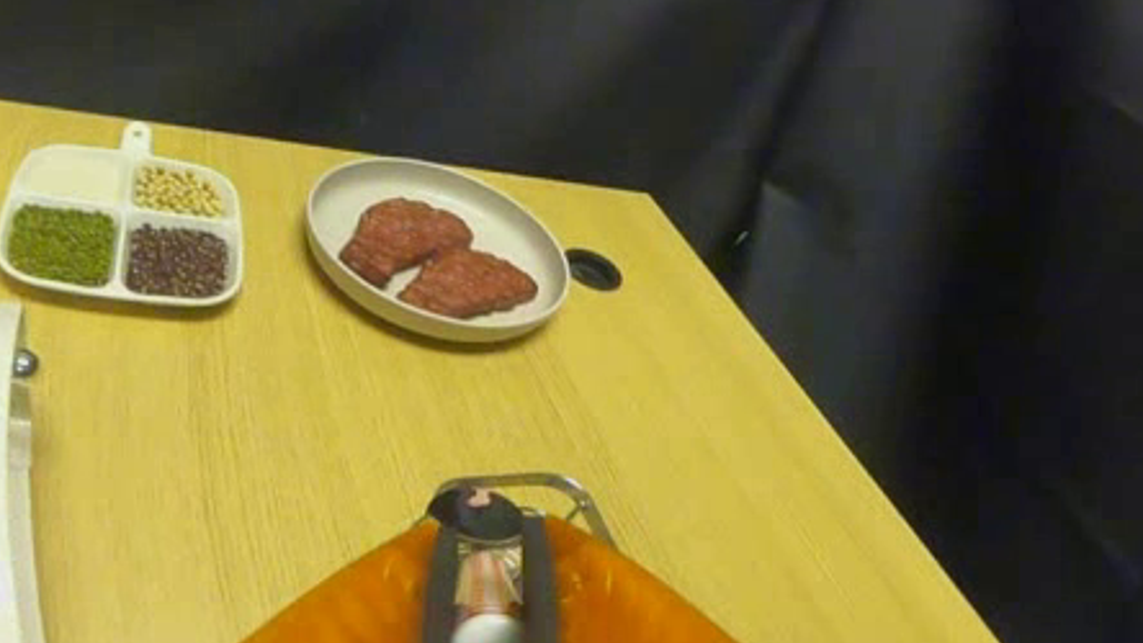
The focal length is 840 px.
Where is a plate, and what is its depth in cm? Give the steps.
Pixel: (374, 178)
Edges: (312, 190), (551, 310)
Size in pixels = sqrt((551 - 312)^2 + (310 - 190)^2) = 267 px
Real size: about 19.6 cm
Depth = focal length * real size / size in pixels = 840 * 19.6 / 267 = 61.7 cm
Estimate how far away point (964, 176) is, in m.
0.88
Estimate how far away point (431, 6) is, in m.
0.81
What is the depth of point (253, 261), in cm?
53.9
